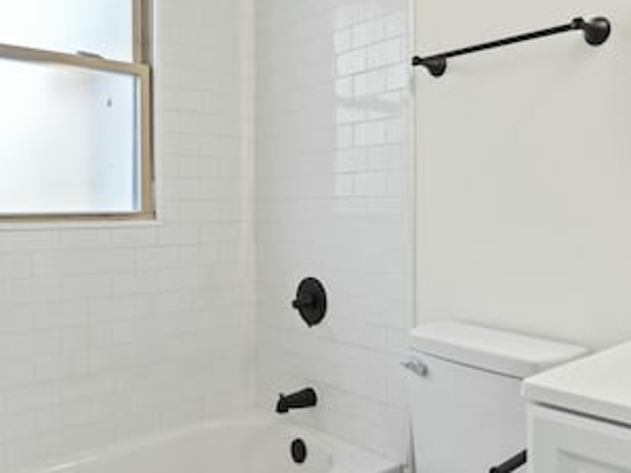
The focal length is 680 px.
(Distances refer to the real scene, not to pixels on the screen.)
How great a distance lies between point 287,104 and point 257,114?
0.63 ft

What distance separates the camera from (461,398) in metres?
1.56

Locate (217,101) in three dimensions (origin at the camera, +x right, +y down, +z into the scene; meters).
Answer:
(-0.35, -0.48, 2.60)

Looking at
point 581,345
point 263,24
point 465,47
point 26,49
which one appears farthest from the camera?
point 263,24

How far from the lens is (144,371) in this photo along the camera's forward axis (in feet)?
7.83

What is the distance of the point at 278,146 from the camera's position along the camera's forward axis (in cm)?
255

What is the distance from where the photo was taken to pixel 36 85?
229 centimetres

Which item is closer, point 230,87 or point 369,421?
point 369,421

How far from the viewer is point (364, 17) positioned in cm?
219

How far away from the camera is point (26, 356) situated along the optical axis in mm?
2153

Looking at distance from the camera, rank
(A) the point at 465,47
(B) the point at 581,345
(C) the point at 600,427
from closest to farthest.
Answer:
(C) the point at 600,427 → (B) the point at 581,345 → (A) the point at 465,47

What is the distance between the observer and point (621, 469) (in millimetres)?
951

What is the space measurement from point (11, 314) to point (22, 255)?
18cm

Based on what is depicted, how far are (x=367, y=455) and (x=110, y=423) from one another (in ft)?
2.90

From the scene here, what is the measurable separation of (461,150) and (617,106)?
0.45 m

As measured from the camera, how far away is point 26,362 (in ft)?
7.06

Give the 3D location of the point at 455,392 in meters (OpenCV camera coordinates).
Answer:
(0.33, 0.37, 1.58)

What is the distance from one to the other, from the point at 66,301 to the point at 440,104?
132 centimetres

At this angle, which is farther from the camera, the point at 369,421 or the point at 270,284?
the point at 270,284

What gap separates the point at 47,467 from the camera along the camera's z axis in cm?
213

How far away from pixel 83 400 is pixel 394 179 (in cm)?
124

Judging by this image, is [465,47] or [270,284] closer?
[465,47]

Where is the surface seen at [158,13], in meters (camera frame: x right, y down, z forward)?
(-0.52, -0.75, 2.46)
